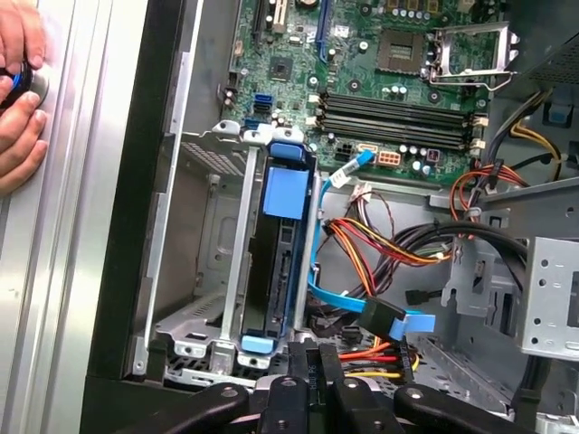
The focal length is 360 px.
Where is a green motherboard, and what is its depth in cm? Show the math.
Position in the image: (356, 65)
Endpoints: (231, 68), (487, 96)
Size in the image = sqrt((487 - 231)**2 + (96 - 68)**2) = 258 px
Physical size ~ 24.3 cm
Depth = focal length * physical size / size in the image = 360 * 24.3 / 258 = 33.9 cm
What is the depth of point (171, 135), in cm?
18.7
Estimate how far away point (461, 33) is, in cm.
33.3
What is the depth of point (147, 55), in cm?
18.3
